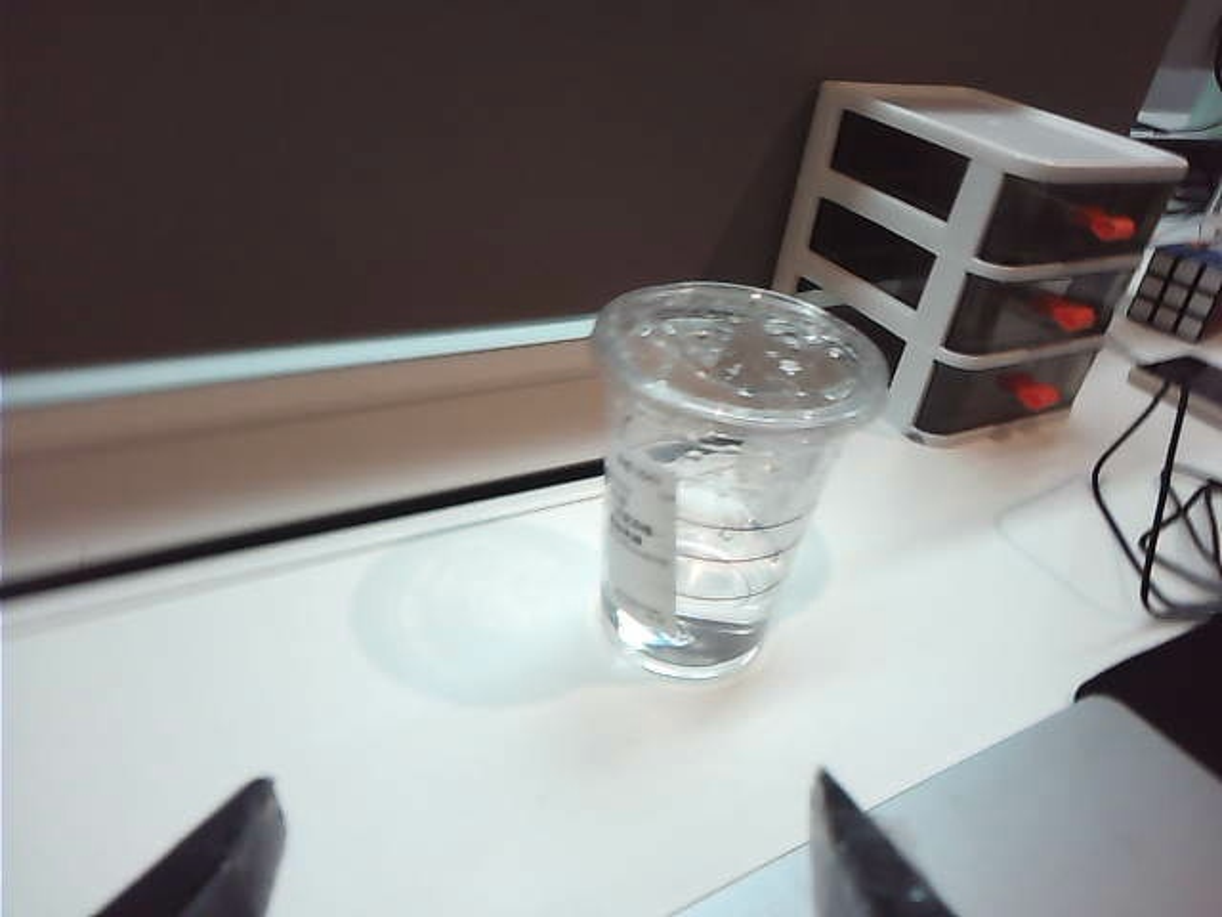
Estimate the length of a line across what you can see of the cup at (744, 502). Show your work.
Real size: about 13.6 cm
Opposite edges: (738, 285), (749, 660)
Size in pixels = sqrt((749 - 738)^2 + (660 - 285)^2) = 375 px
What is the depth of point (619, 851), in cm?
25.6
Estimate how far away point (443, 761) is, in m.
0.275
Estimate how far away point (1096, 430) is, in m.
0.524
